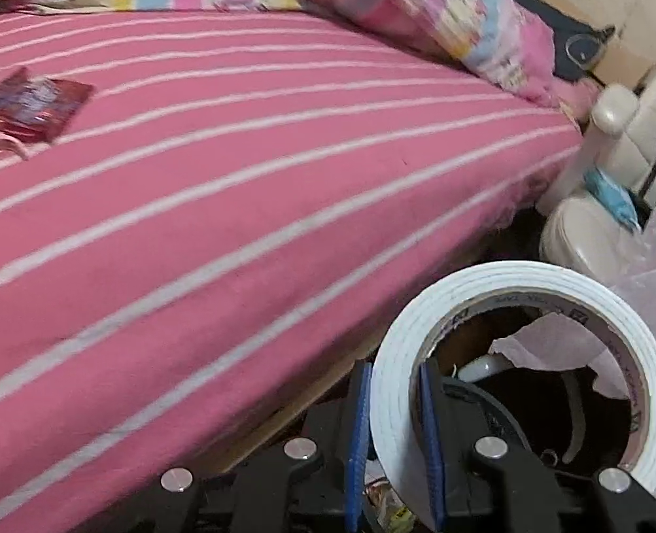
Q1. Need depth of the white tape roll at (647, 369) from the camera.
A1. 98 mm.

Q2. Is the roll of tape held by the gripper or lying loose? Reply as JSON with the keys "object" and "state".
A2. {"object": "roll of tape", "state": "held by the gripper"}

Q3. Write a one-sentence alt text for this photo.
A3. A black gripper holds a white roll of tape beside a bed with a pink and white striped cover.

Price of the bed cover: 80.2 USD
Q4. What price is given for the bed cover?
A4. The bed cover's price is given as 80.2 USD.

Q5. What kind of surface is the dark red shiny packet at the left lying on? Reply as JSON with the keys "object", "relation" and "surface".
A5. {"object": "dark red shiny packet", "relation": "on", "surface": "striped bed"}

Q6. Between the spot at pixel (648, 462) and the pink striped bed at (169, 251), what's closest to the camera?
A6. The spot at pixel (648, 462).

